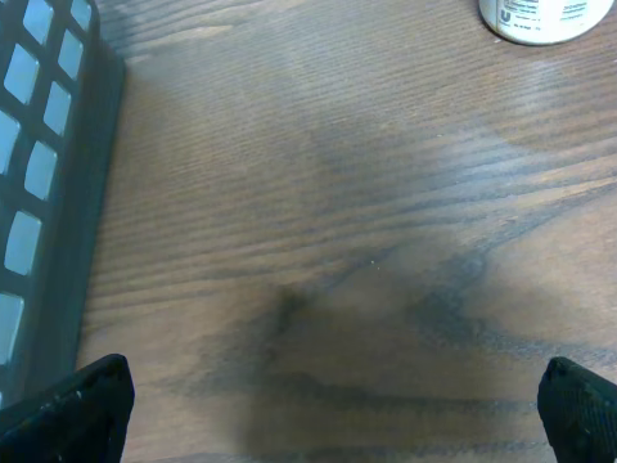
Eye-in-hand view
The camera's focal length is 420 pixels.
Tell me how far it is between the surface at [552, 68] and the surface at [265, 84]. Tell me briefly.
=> Roughly 0.157 m in a straight line.
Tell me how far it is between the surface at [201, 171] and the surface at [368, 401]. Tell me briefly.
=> Roughly 0.150 m in a straight line.
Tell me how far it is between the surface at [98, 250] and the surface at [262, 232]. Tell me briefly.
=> Roughly 0.096 m in a straight line.
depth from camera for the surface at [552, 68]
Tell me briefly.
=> The surface at [552, 68] sits about 0.203 m away.
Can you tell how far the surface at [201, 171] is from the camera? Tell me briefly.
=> 0.239 m or so.
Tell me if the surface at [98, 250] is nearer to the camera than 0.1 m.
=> no
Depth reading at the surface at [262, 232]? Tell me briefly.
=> It's about 0.214 m away.
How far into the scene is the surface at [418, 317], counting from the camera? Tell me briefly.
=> Roughly 0.177 m.
